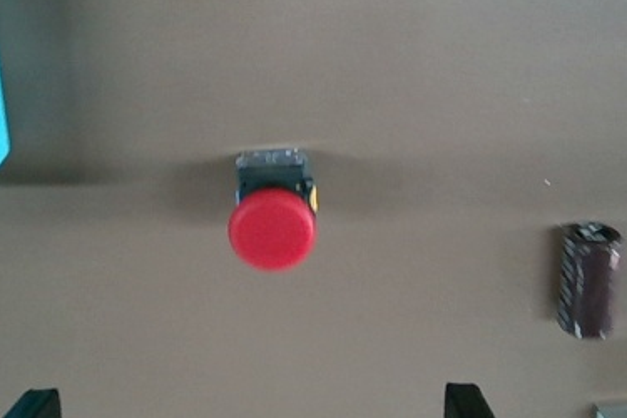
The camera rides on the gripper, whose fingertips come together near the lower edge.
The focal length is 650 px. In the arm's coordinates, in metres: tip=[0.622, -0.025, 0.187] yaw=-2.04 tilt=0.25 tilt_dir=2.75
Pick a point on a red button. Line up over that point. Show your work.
Red button: pixel (271, 224)
Spot straight below the gripper: (267, 195)
Gap right in the picture ≈ 0.001 m
Gap up in the picture ≈ -0.014 m
Picture right, in the arm's axes = (cos(yaw), sin(yaw)) = (cos(-2.04), sin(-2.04)) = (-0.452, -0.892)
Picture up, in the arm's axes = (-sin(yaw), cos(yaw)) = (0.892, -0.452)
Move = gap right · picture right + gap up · picture up = 0.001 · (-0.452, -0.892) + (-0.014) · (0.892, -0.452) = (-0.013, 0.005) m
Target = tip + move = (0.622, -0.025) + (-0.013, 0.005) = (0.609, -0.020) m
Length of the move = √((-0.013)² + 0.005²) = 0.014 m
Already lined up (within 0.02 m)? 0.014 < 0.02, so yes
